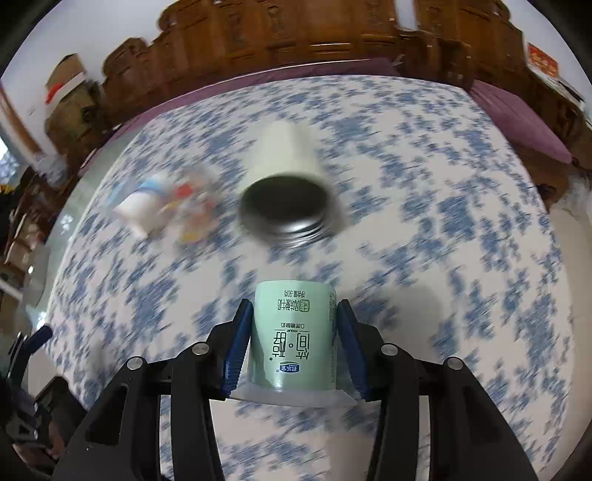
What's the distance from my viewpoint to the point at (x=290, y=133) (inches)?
8.4
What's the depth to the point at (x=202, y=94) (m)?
0.936
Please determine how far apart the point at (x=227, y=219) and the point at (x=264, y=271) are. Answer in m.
0.092
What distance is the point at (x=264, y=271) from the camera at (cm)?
22.7
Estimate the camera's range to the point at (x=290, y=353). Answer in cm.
9.4
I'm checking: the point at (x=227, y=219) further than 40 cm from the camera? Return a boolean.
False
